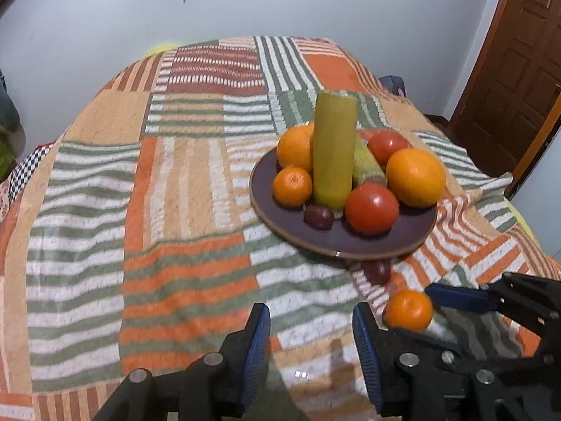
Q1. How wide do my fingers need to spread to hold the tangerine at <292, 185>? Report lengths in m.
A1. ~0.036 meters

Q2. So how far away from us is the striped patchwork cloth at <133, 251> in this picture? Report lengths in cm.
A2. ~19.1 centimeters

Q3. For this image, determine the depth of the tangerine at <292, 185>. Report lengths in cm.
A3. ~22.7 centimeters

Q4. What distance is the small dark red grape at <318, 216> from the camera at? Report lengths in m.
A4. ~0.225 meters

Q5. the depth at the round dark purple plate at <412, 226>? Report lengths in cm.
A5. ~23.6 centimeters

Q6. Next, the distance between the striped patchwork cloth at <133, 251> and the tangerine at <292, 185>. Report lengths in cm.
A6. ~15.7 centimeters

